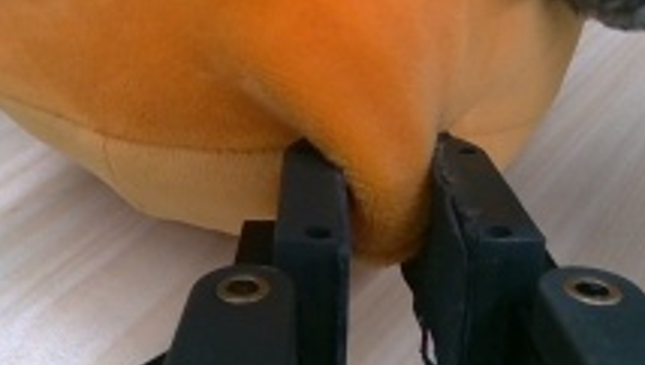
Q1. Give me the depth of the spot at pixel [185, 131].
A1. 9.8 cm

Q2. Give me the depth of the spot at pixel [46, 13].
A2. 11.2 cm

Q3. Give me the depth of the spot at pixel [336, 82].
A3. 8.3 cm

Q4. Give me the depth of the spot at pixel [342, 25].
A4. 8.3 cm

Q5. Give me the depth of the spot at pixel [100, 288].
A5. 15.3 cm

Q6. Give me the depth of the spot at pixel [164, 128].
A6. 11.0 cm

Q7. Please give distance of the spot at pixel [342, 25] from the spot at pixel [164, 128].
A7. 4.1 cm

Q8. For this image, determine the depth of the spot at pixel [25, 224].
A8. 16.1 cm

